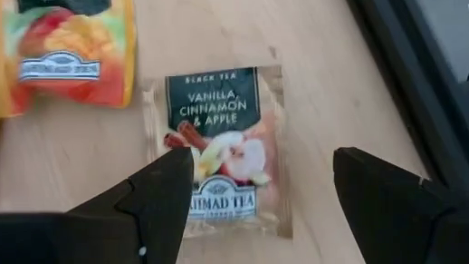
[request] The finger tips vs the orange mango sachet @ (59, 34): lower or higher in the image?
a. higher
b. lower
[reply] b
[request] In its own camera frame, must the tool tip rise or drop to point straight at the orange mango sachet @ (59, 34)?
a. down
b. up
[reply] b
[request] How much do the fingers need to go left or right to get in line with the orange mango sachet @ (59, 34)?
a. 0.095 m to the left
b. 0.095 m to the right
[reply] a
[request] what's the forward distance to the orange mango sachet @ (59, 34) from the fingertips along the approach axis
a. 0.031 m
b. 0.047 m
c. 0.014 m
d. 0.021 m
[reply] b
